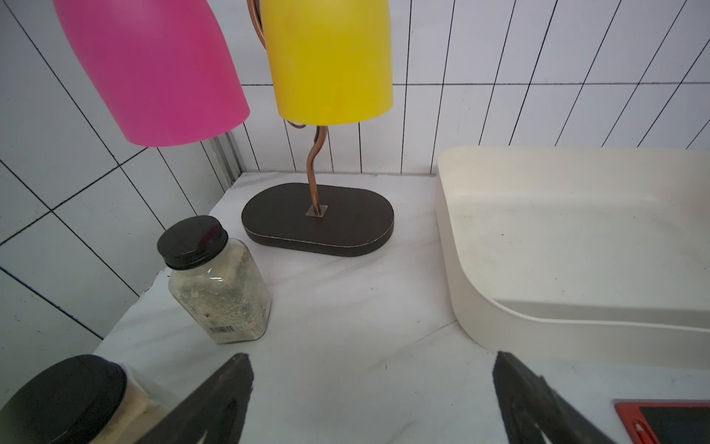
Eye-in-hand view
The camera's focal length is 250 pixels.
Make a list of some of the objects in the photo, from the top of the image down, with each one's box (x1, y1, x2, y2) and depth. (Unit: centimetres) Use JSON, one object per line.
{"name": "lamp with colorful shades", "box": [242, 0, 394, 256], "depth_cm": 13.7}
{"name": "white plastic tray", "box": [436, 147, 710, 368], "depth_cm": 28.8}
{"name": "glass jar with black lid", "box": [158, 216, 271, 344], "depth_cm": 18.5}

